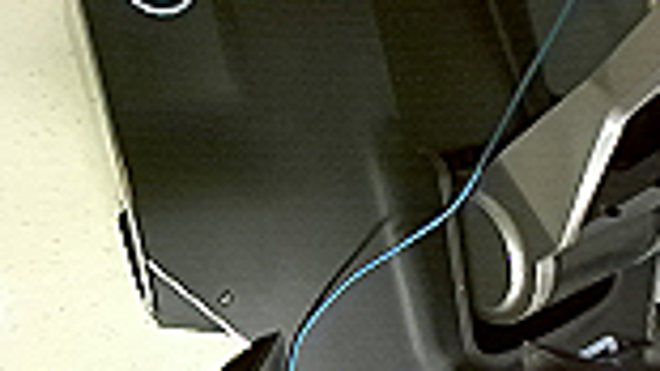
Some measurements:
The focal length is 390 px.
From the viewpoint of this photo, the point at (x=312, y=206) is 30.0 cm away.
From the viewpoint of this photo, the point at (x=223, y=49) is 29.2 cm away.
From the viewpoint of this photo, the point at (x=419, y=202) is 30.5 cm away.
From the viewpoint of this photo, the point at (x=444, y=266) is 29.9 cm away.
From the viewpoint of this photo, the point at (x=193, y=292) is 27.0 cm away.
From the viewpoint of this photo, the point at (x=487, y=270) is 28.3 cm away.
